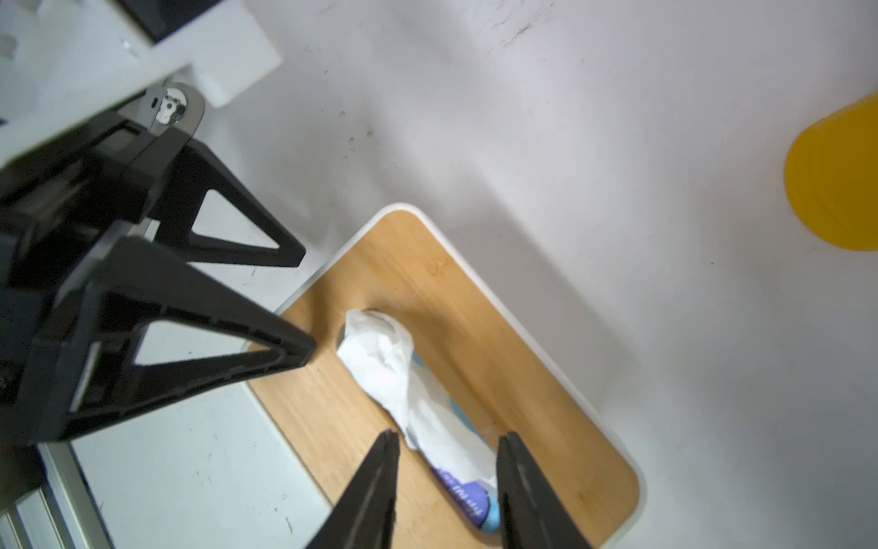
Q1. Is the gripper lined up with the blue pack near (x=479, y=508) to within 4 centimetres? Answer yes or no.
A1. No

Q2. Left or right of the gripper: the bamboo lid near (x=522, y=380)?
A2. Right, no doubt.

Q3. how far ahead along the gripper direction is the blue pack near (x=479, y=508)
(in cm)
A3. I'd say 1.7 centimetres.

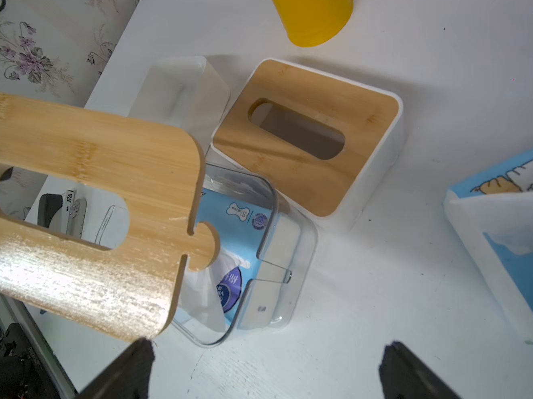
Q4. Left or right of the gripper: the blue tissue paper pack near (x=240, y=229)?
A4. Left, no doubt.

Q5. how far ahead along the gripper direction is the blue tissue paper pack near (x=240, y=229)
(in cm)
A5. I'd say 14.4 centimetres.

